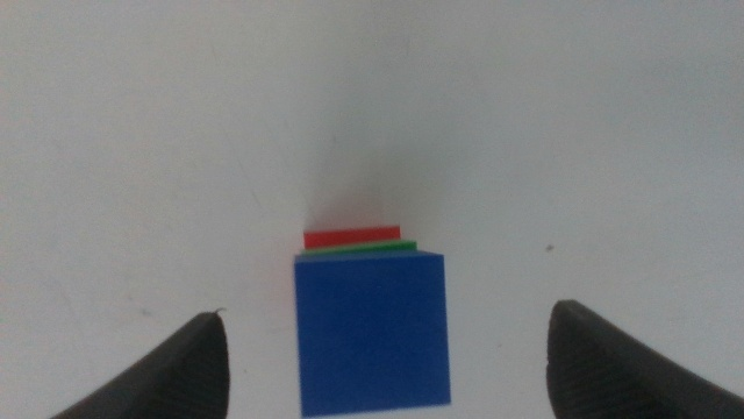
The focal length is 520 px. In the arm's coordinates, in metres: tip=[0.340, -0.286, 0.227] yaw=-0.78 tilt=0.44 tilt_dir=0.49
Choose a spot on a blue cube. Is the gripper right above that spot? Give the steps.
Blue cube: pixel (372, 332)
Where the gripper would land: (364, 302)
Error right in the picture ~ 0.003 m
Error up in the picture ~ -0.010 m
Picture right, in the arm's axes = (cos(yaw), sin(yaw)) = (cos(-0.78), sin(-0.78)) = (0.711, -0.703)
Picture up, in the arm's axes = (-sin(yaw), cos(yaw)) = (0.703, 0.711)
Move = error right * picture right + error up * picture up = 0.003 * (0.711, -0.703) + (-0.010) * (0.703, 0.711) = (-0.005, -0.009) m
Target = tip + move = (0.340, -0.286) + (-0.005, -0.009) = (0.335, -0.295) m
Distance to move = sqrt((-0.005)**2 + (-0.009)**2) = 0.010 m
Lined up (within 0.02 m)? 0.010 < 0.02, so yes
